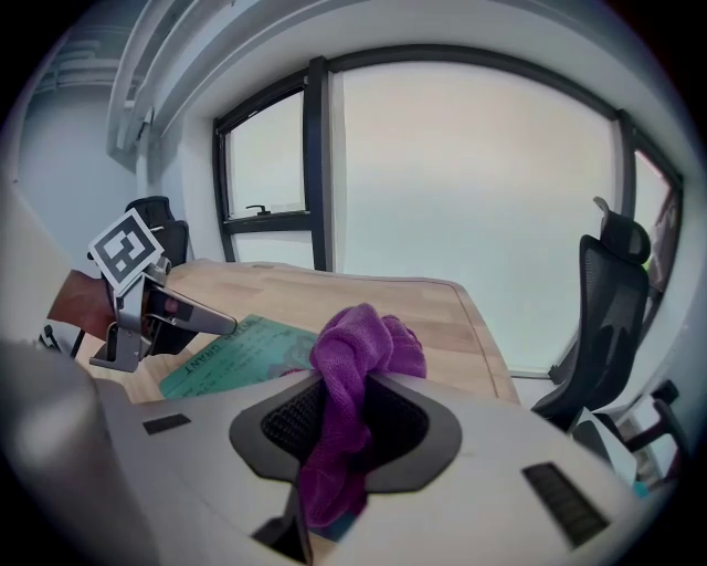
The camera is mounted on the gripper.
the spot at (446, 284) distance from viewpoint = 414 mm.
closer to camera (the purple cloth at (354, 355) vs the spot at (257, 300)) = The purple cloth at (354, 355).
range to the spot at (315, 377) = 86 mm.
